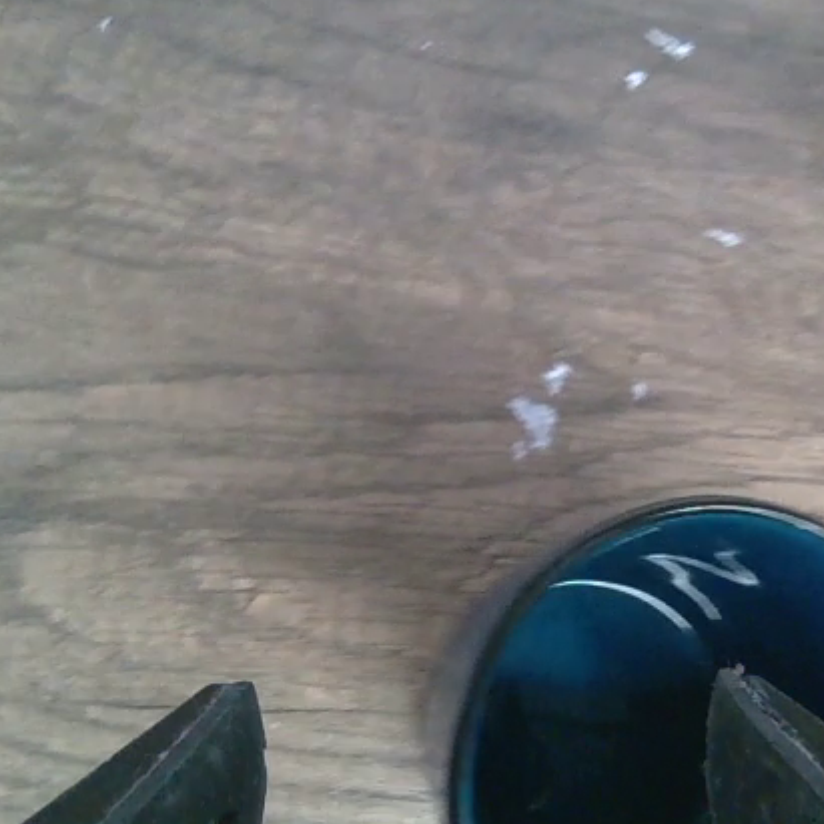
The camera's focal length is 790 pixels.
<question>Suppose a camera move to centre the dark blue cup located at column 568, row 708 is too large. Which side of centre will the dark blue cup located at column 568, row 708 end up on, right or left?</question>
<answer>Left</answer>
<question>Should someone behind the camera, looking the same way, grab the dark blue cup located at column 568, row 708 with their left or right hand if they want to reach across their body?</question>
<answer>Left</answer>
